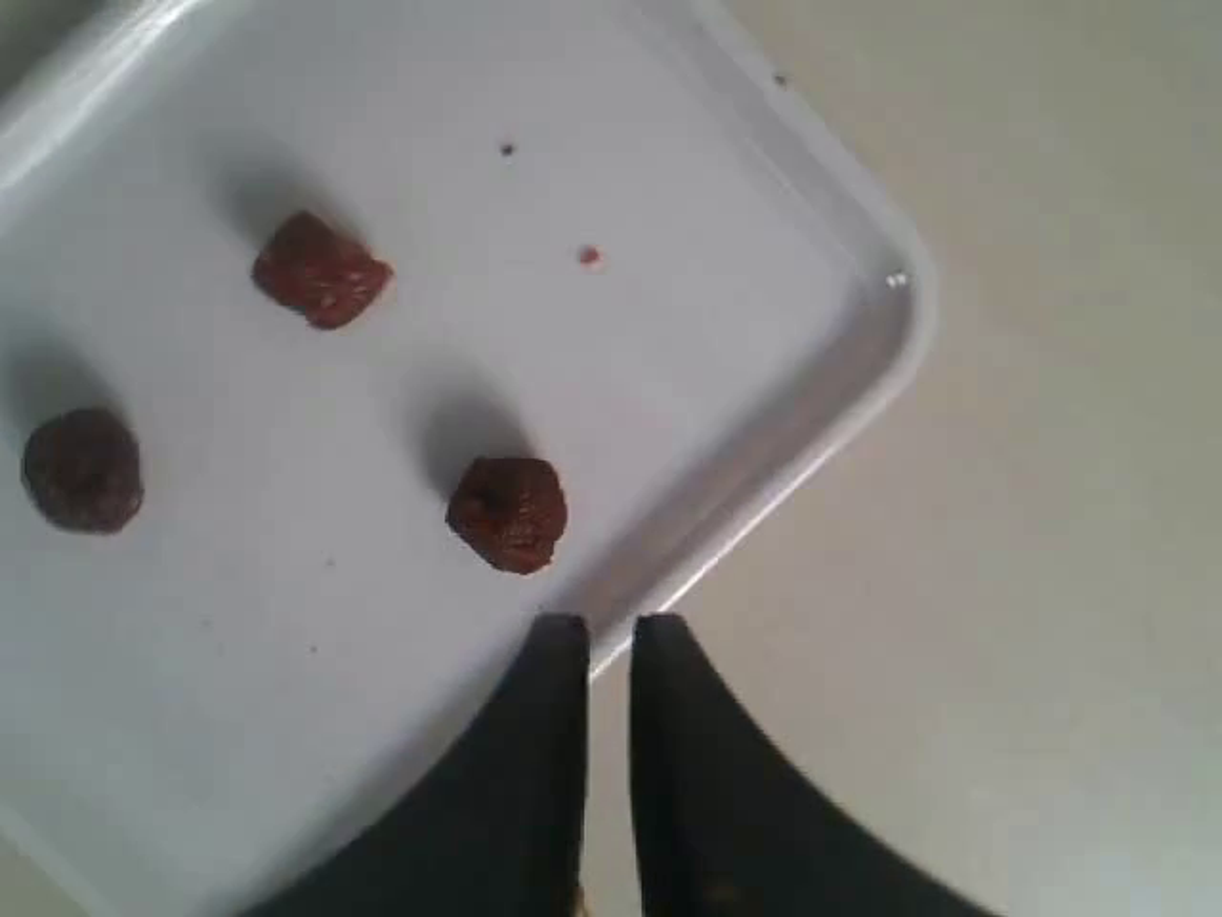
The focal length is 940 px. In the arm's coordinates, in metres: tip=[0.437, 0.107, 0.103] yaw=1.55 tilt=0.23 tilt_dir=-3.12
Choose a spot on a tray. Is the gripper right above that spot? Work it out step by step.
Tray: pixel (235, 673)
Spot straight below the gripper: (602, 488)
Error right in the picture: about -0.091 m
Error up in the picture: about -0.049 m
Picture right, in the arm's axes = (cos(yaw), sin(yaw)) = (cos(1.55), sin(1.55)) = (0.021, 1.000)
Picture up, in the arm's axes = (-sin(yaw), cos(yaw)) = (-1.000, 0.021)
Move = error right * picture right + error up * picture up = -0.091 * (0.021, 1.000) + (-0.049) * (-1.000, 0.021) = (0.047, -0.092) m
Goal = tip + move = (0.437, 0.107) + (0.047, -0.092) = (0.484, 0.015) m
Length of the move = sqrt(0.047^2 + (-0.092)^2) = 0.103 m
Lined up (within 0.02 m)? 0.103 >= 0.02, so no
